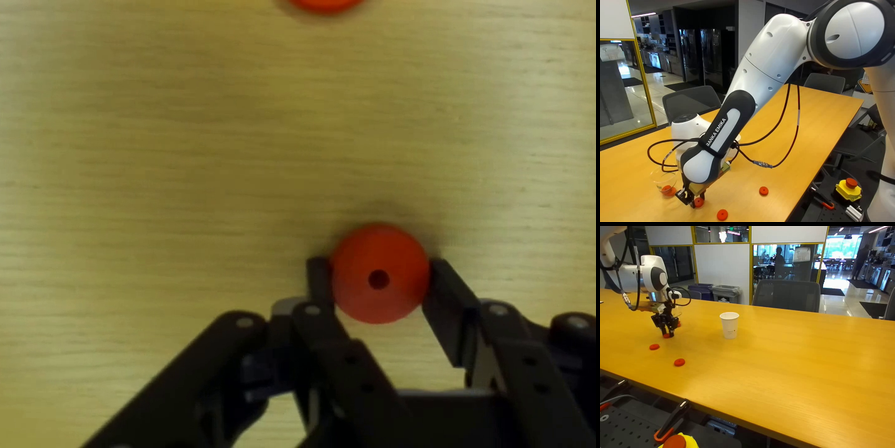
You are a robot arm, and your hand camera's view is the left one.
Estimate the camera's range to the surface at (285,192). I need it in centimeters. approximately 16.1 centimeters
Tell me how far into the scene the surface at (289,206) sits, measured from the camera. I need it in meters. approximately 0.162 meters
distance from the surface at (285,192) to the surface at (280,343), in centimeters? approximately 5.9 centimeters
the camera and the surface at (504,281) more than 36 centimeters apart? no
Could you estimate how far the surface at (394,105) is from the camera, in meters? approximately 0.152 meters
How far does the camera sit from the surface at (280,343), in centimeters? approximately 11.9 centimeters
